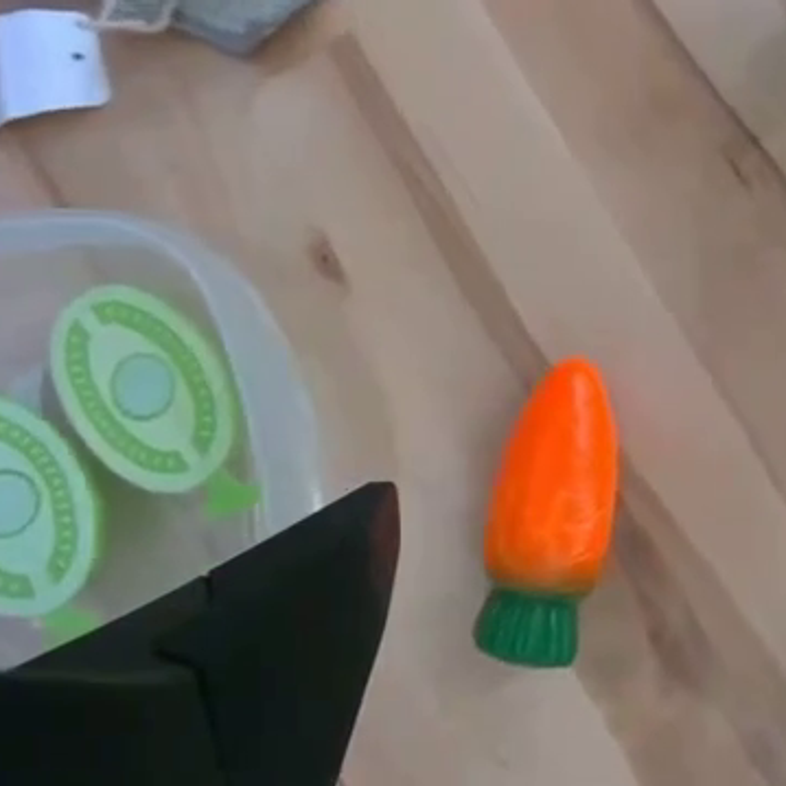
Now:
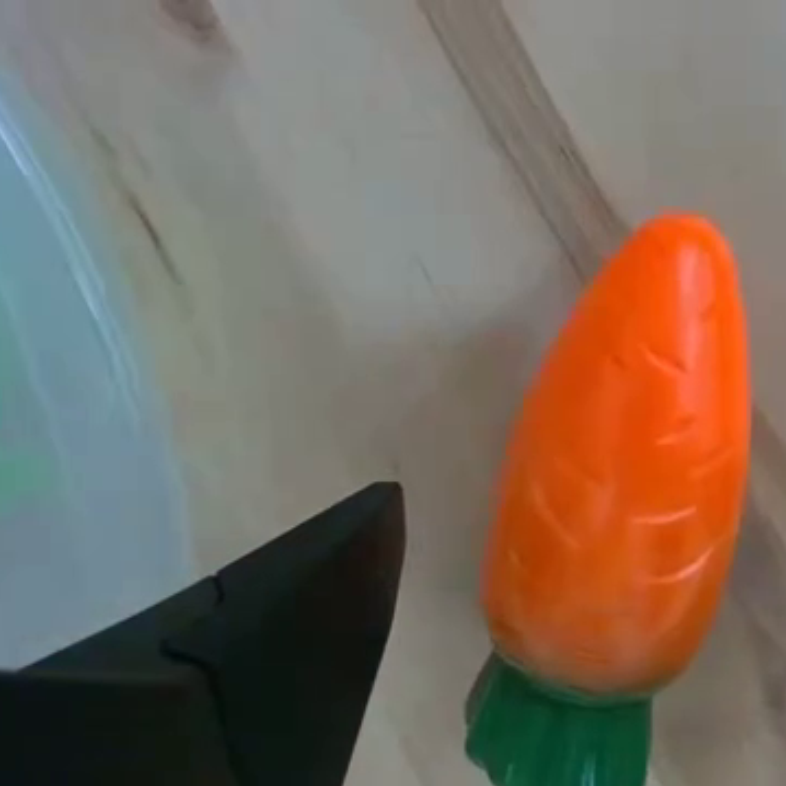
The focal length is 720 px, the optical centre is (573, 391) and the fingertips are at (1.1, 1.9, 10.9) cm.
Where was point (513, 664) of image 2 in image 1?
[504, 582]
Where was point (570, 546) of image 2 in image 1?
[526, 514]
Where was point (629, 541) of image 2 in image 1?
[553, 509]
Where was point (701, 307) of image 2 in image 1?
[586, 400]
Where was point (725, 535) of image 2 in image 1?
[604, 509]
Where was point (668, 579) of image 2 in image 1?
[573, 527]
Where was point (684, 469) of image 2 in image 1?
[580, 474]
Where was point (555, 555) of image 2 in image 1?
[518, 519]
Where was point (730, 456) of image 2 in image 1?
[604, 468]
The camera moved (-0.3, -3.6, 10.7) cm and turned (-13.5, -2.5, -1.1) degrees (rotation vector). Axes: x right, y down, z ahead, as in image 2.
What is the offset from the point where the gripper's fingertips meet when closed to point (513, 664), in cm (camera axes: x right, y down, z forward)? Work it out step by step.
Match in image 1: (504, 582)
Lens distortion: small
With the camera's turn undone = (504, 582) rotated by (13.5, 2.5, 1.1) degrees = (536, 407)
Parallax in y = 407 - 664 = -257 px
Pixels from centre = 407 - 391 = 16 px
Depth = (focal length * move down - pixels from centre * move ahead) / parallax = (720 * (-3.6) - 16 * 10.7) / (-257) = (-2592 - 171.2) / (-257) = -2763.2 / (-257) = 10.8 cm
Right of the camera = (x - centre x) * depth / focal length = (513 - 573) * 10.8 / 720 = -0.9 cm
Down from the camera = (y - centre y) * depth / focal length = (664 - 391) * 10.8 / 720 = 4.1 cm
Offset = (right, down, depth) - fingertips = (-0.9, 4.1, 10.8) - (1.1, 1.9, 10.9) = (-2.0, 2.2, -0.1) cm
If I closed now, would that point be between the fingertips? no
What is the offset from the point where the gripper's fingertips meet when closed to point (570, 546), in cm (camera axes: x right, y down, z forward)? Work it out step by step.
Match in image 1: (526, 514)
Lens distortion: small
With the camera's turn undone = (526, 514) rotated by (13.5, 2.5, 1.1) degrees = (557, 342)
Parallax in y = 342 - 546 = -204 px
Pixels from centre = 342 - 391 = -49 px
Depth = (focal length * move down - pixels from centre * move ahead) / parallax = (720 * (-3.6) - (-49) * 10.7) / (-204) = (-2592 - (-524.3)) / (-204) = -2067.7 / (-204) = 10.1 cm
Right of the camera = (x - centre x) * depth / focal length = (570 - 573) * 10.1 / 720 = 0.0 cm
Down from the camera = (y - centre y) * depth / focal length = (546 - 391) * 10.1 / 720 = 2.2 cm
Offset = (right, down, depth) - fingertips = (0.0, 2.2, 10.1) - (1.1, 1.9, 10.9) = (-1.1, 0.3, -0.8) cm
If I closed now, would that point be between the fingertips? yes
